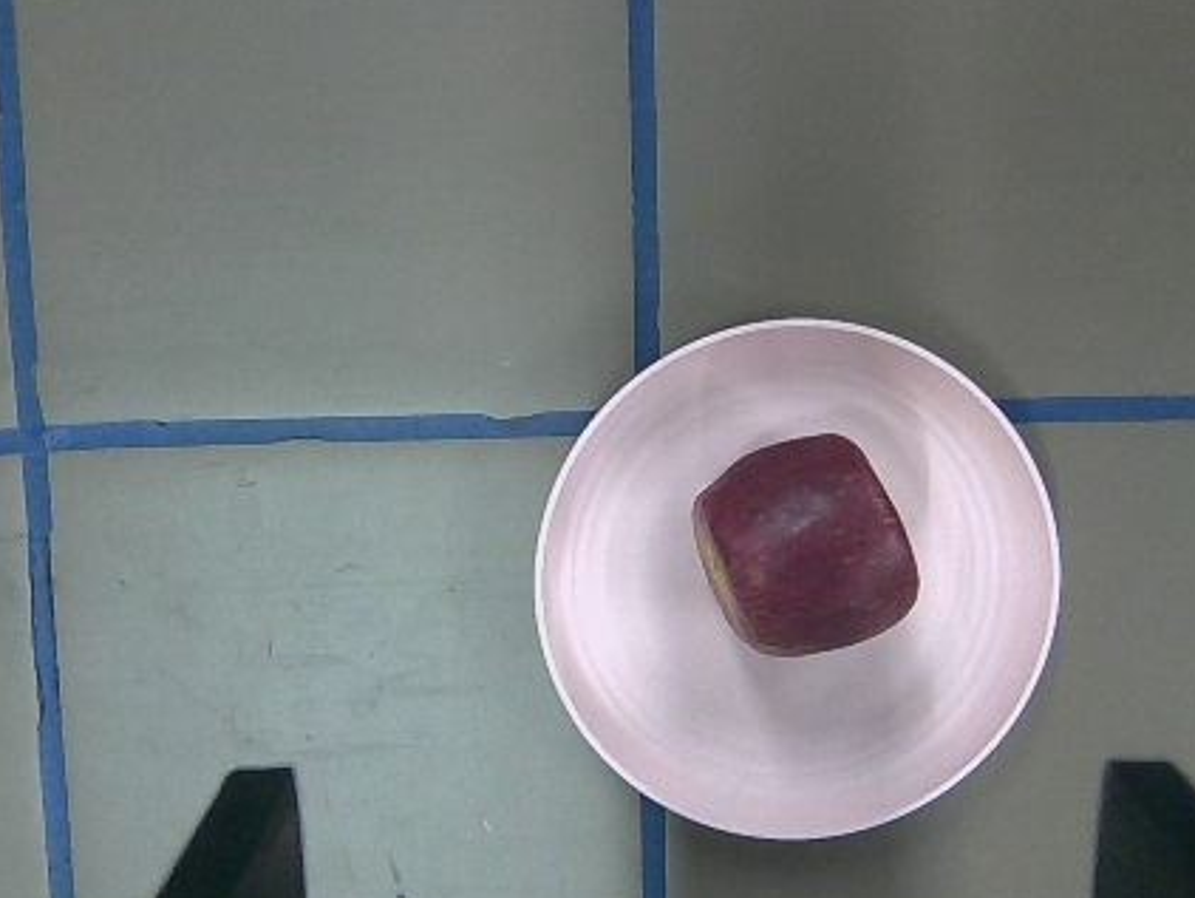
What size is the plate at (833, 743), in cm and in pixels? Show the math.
Actual size ≈ 19.5 cm
Opposite edges: (536, 579), (1057, 579)
Apparent size = 1057 − 536 = 521 px
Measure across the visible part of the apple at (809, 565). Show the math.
Actual size ≈ 7.3 cm
Opposite edges: (770, 445), (837, 647)
Apparent size = √((837 − 770)² + (647 − 445)²) = 213 px
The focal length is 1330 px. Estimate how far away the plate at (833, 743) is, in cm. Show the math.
Depth = focal length × actual size ÷ apparent size = 1330 × 19.5 ÷ 521 = 49.8 cm
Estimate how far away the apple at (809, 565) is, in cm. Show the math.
Depth = focal length × actual size ÷ apparent size = 1330 × 7.3 ÷ 213 = 45.6 cm
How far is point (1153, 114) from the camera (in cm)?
50.2
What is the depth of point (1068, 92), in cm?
50.0
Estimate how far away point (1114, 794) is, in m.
0.14
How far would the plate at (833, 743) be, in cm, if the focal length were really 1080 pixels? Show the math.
Depth = focal length × actual size ÷ apparent size = 1080 × 19.5 ÷ 521 = 40.4 cm
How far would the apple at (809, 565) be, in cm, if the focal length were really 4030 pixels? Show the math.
Depth = focal length × actual size ÷ apparent size = 4030 × 7.3 ÷ 213 = 138.1 cm
